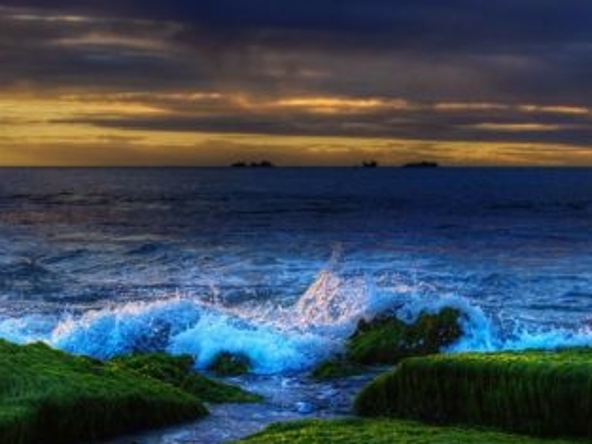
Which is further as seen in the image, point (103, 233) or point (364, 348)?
point (103, 233)

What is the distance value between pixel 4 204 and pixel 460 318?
6307cm

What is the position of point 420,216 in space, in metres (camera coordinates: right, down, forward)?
(6.90, -0.31, 65.41)

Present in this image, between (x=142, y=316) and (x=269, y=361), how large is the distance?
8.08 ft

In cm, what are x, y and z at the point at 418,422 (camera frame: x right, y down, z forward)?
(104, 170, 998)

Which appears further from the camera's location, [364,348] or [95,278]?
[95,278]

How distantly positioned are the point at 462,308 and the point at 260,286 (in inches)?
437

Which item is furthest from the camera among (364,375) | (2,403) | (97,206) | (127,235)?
(97,206)

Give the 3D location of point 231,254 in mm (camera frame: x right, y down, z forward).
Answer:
(-2036, 1018, 36586)

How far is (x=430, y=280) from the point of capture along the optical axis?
28.6 m

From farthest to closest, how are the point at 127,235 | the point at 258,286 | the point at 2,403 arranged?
the point at 127,235 → the point at 258,286 → the point at 2,403

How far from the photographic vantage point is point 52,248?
125 feet

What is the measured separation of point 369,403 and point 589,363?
6.77 ft

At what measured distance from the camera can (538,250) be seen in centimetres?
4053

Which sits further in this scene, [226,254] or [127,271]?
[226,254]

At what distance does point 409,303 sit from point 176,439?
6.85 meters

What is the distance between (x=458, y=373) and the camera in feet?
32.7

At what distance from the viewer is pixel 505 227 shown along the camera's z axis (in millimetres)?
54261

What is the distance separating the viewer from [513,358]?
995 centimetres

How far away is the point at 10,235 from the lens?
4525cm

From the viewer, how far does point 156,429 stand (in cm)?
1022

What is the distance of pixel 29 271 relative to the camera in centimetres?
3000

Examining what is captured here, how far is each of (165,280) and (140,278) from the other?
1.05 m
